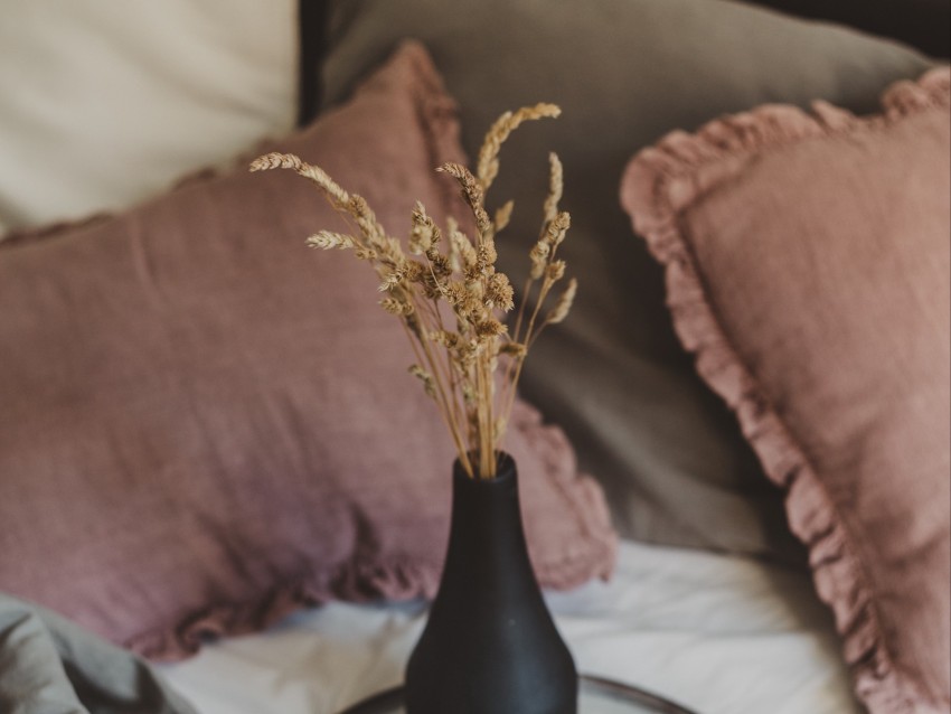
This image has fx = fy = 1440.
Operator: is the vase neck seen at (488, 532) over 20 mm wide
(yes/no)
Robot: Yes
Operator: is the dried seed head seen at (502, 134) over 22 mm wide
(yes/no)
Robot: No
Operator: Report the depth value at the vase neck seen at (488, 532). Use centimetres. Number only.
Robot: 75.2
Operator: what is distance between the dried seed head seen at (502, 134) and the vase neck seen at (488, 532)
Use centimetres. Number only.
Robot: 20.6
